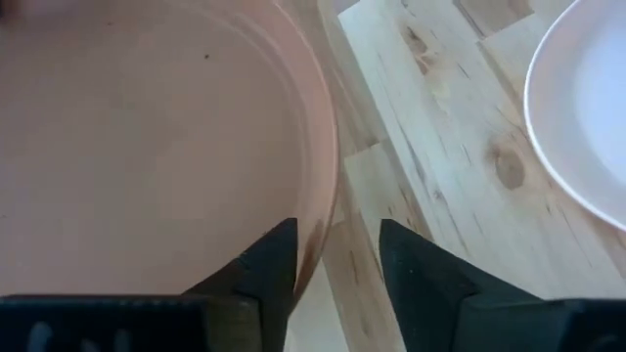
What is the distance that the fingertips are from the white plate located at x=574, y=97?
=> About 207 mm.
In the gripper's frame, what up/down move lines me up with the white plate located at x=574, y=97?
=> Up: 35 mm.
